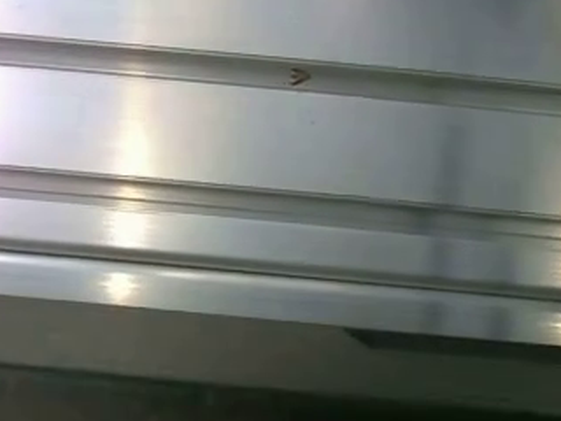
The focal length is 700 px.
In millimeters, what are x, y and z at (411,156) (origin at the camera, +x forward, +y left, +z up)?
(220, -41, 16)

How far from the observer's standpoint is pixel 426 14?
0.221 metres

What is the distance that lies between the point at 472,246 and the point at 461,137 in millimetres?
34

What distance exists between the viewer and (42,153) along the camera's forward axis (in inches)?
8.83

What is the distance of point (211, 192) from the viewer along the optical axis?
225 mm

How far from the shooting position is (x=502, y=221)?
21.7 centimetres

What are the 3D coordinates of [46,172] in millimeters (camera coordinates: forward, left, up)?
(226, 74, 11)

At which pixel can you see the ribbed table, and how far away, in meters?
(314, 99), 0.224 meters

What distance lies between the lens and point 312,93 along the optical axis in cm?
22.4

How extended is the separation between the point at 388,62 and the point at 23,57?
0.113m

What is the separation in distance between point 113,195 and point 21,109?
0.125ft

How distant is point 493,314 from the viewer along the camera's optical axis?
21.4cm

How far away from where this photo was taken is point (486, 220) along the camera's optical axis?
0.218 metres

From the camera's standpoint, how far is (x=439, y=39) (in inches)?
8.68

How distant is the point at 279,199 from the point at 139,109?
0.170 feet
